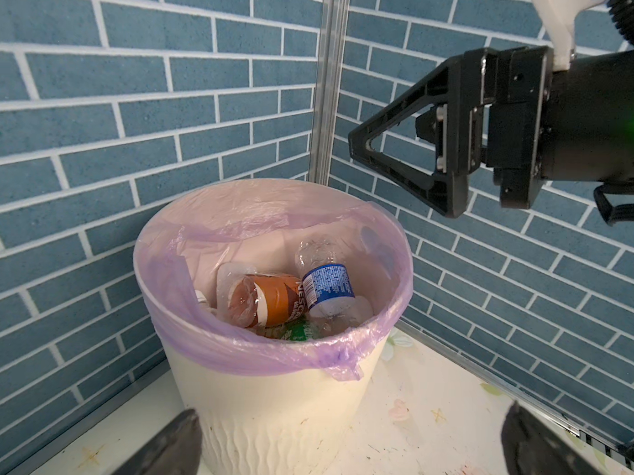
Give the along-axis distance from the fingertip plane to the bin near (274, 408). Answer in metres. That'd be 0.108 metres.
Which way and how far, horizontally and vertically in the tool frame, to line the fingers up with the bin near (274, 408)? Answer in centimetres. You'd move 6.0 centimetres to the left and 13.8 centimetres down.
